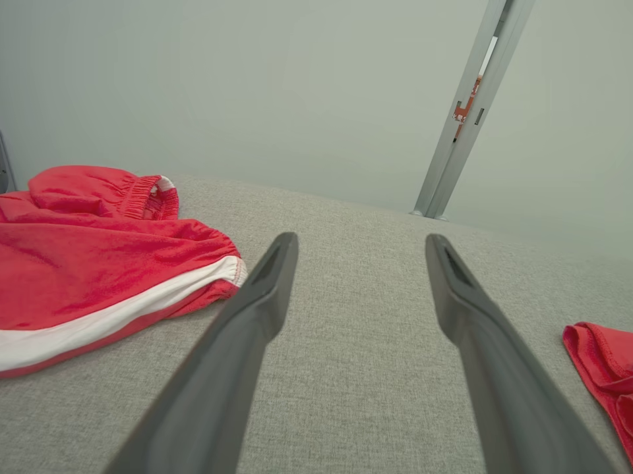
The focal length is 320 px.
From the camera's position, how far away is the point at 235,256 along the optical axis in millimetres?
253

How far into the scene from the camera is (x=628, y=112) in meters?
0.586

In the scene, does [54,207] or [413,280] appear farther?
[413,280]

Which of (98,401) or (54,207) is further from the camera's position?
(54,207)

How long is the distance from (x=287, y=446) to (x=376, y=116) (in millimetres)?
618

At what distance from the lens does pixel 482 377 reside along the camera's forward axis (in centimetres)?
6.2

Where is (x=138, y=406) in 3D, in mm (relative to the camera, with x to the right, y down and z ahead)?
(-98, 94, 188)

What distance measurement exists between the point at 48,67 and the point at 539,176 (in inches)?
42.39

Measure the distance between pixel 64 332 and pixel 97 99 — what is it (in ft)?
2.251

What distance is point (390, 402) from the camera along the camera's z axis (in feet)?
0.673

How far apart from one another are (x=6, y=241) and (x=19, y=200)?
0.038m

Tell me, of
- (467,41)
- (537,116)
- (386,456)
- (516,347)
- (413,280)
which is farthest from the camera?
(537,116)

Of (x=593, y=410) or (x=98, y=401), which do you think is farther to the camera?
(x=593, y=410)

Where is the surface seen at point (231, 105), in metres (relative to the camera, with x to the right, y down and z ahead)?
(-0.175, -0.273, 0.678)

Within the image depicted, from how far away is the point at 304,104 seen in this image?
660 millimetres

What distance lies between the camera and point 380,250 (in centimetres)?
34.1

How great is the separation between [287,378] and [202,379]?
0.518 feet

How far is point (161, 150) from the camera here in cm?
74.9

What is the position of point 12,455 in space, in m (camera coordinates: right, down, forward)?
(-0.146, 0.106, 0.162)

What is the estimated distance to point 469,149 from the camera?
671 millimetres

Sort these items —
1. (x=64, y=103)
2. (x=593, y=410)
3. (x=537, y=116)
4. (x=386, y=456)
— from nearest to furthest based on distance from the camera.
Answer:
1. (x=386, y=456)
2. (x=593, y=410)
3. (x=537, y=116)
4. (x=64, y=103)

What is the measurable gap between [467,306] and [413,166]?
0.678m

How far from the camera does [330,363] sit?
0.728 ft
